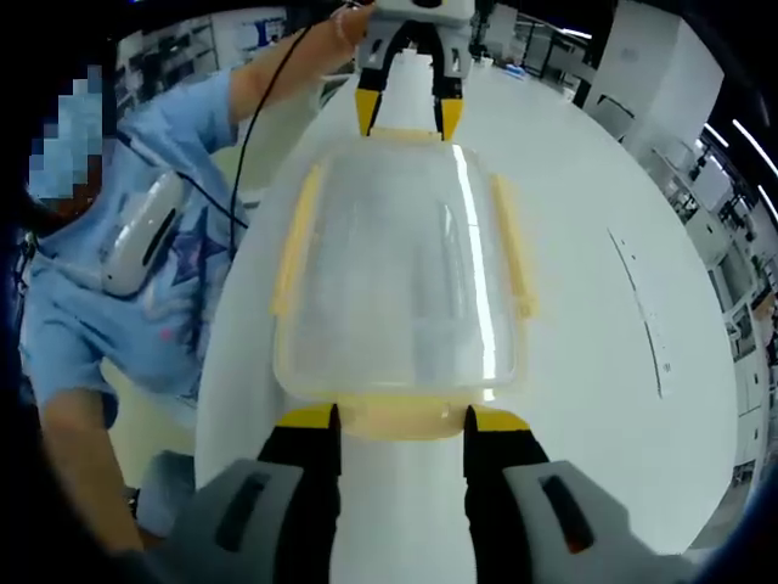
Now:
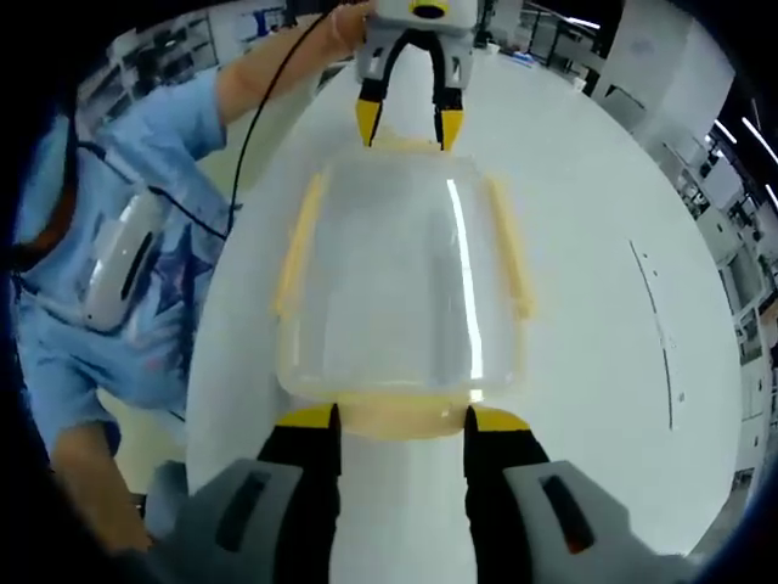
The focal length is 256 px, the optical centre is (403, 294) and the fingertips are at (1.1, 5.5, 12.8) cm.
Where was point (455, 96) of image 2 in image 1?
[454, 86]
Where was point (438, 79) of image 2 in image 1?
[437, 72]
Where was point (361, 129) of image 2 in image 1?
[360, 117]
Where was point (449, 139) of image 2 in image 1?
[449, 128]
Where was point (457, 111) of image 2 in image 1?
[457, 100]
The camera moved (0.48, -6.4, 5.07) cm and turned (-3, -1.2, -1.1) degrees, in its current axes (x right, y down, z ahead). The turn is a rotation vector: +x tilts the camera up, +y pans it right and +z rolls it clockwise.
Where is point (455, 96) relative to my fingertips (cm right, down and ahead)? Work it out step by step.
Match in image 1: (454, 86)
Lens distortion: too large to triangulate
Depth by eye: about 17.1 cm
Right of the camera: about 4.5 cm
Down from the camera: about -17.4 cm
Offset = (right, down, depth) - fingertips = (4.5, -17.4, 17.1) - (1.1, 5.5, 12.8) = (3.4, -22.9, 4.3) cm
Between the fingers? no
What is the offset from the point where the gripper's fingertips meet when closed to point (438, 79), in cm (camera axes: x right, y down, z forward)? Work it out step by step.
Match in image 1: (437, 72)
Lens distortion: too large to triangulate
Depth by eye: about 16.7 cm
Right of the camera: about 3.1 cm
Down from the camera: about -19.3 cm
Offset = (right, down, depth) - fingertips = (3.1, -19.3, 16.7) - (1.1, 5.5, 12.8) = (2.0, -24.8, 3.9) cm
Between the fingers? no
